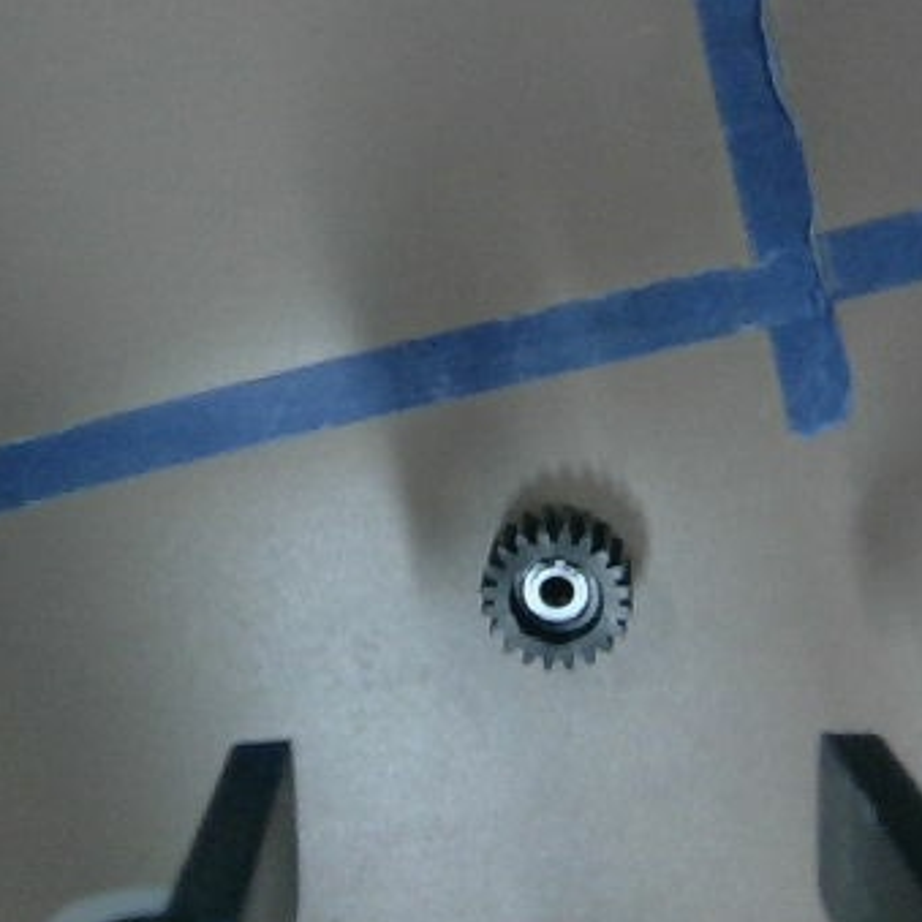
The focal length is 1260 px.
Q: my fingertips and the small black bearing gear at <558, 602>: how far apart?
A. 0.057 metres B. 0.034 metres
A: B
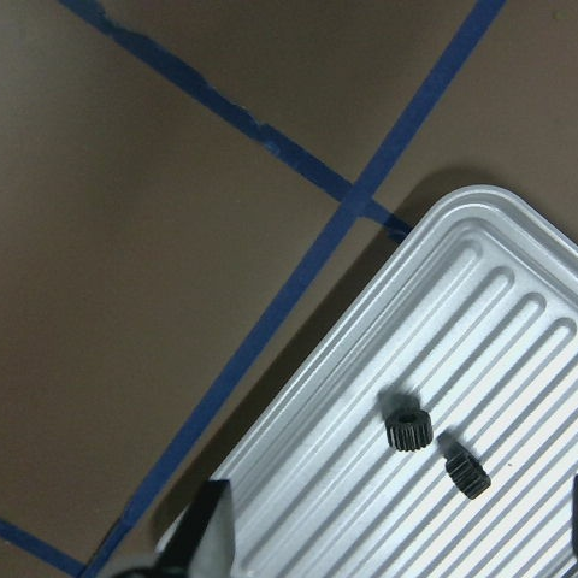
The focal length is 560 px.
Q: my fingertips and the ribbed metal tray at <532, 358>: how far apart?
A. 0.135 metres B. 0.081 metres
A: A
